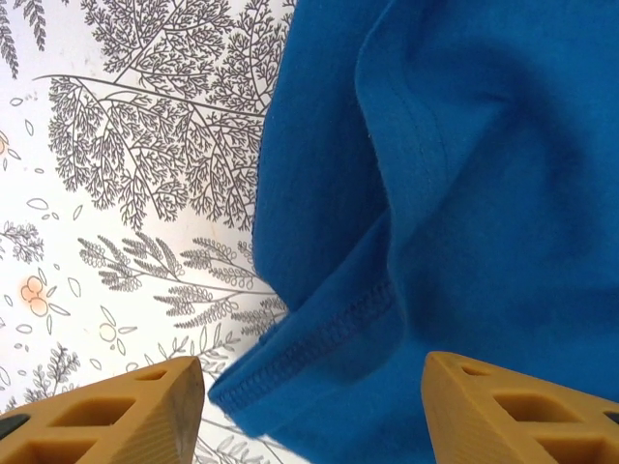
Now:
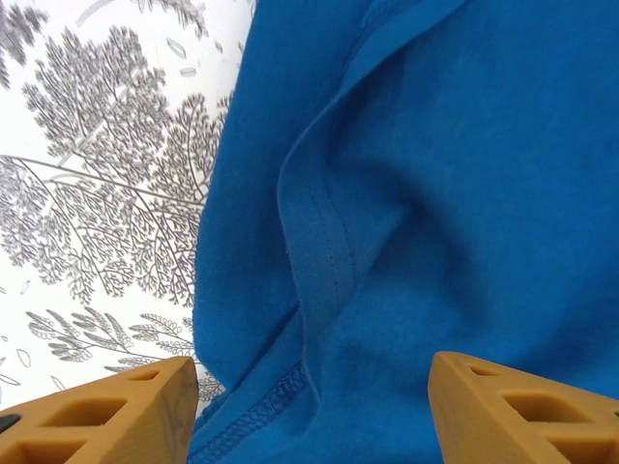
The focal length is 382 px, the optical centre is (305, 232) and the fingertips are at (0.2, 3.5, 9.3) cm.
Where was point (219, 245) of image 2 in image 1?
[283, 146]
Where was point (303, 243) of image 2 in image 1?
[387, 128]
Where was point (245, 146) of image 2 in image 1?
[316, 35]
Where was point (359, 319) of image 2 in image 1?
[440, 238]
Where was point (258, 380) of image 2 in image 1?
[326, 298]
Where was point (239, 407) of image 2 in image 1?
[301, 328]
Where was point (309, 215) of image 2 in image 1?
[392, 102]
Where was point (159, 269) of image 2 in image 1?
[214, 189]
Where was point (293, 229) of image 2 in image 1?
[375, 114]
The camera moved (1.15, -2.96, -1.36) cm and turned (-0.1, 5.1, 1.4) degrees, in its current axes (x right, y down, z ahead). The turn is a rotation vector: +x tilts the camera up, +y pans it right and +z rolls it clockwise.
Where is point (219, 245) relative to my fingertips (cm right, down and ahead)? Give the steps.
Same point in image 1: (283, 146)
Lens distortion: small
Corrected for the turn = (283, 146) rotated by (0.1, -5.1, -1.4) degrees = (246, 145)
Disparity in y = 145 − 245 = -100 px
Pixels from centre = 145 − 232 = -87 px
Depth = (focal length × move down − pixels from centre × move ahead) ÷ disparity = (382 × (-2.96) − (-87) × (-1.36)) ÷ (-100) = (-1130.72 − 118.32) ÷ (-100) = -1249.04 ÷ (-100) = 12.5 cm
Right of the camera = (x − centre x) × depth ÷ focal length = (219 − 305) × 12.5 ÷ 382 = -2.8 cm
Down from the camera = (y − centre y) × depth ÷ focal length = (245 − 232) × 12.5 ÷ 382 = 0.4 cm
Offset = (right, down, depth) − fingertips = (-2.8, 0.4, 12.5) − (0.2, 3.5, 9.3) = (-3.0, -3.1, 3.2) cm
Would closing now pinch that exact spot? no
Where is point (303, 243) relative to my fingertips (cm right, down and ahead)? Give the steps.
Same point in image 1: (387, 128)
Lens distortion: small
Corrected for the turn = (387, 128) rotated by (0.1, -5.1, -1.4) degrees = (350, 127)
Disparity in y = 127 − 243 = -116 px
Pixels from centre = 127 − 232 = -105 px
Depth = (focal length × move down − pixels from centre × move ahead) ÷ disparity = (382 × (-2.96) − (-105) × (-1.36)) ÷ (-116) = (-1130.72 − 142.8) ÷ (-116) = -1273.52 ÷ (-116) = 11.0 cm
Right of the camera = (x − centre x) × depth ÷ focal length = (303 − 305) × 11.0 ÷ 382 = -0.1 cm
Down from the camera = (y − centre y) × depth ÷ focal length = (243 − 232) × 11.0 ÷ 382 = 0.3 cm
Offset = (right, down, depth) − fingertips = (-0.1, 0.3, 11.0) − (0.2, 3.5, 9.3) = (-0.3, -3.2, 1.7) cm
Would closing now pinch that exact spot? no
